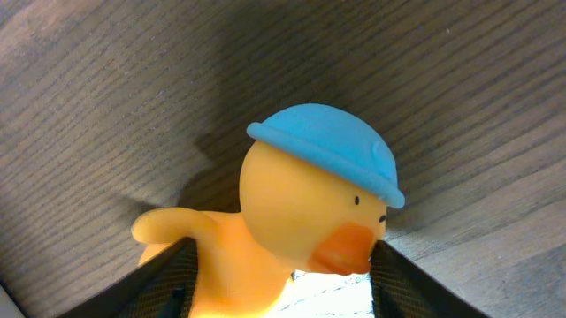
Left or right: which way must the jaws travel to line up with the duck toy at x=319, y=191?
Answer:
right
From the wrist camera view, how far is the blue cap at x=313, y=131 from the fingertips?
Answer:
approx. 4.6 centimetres
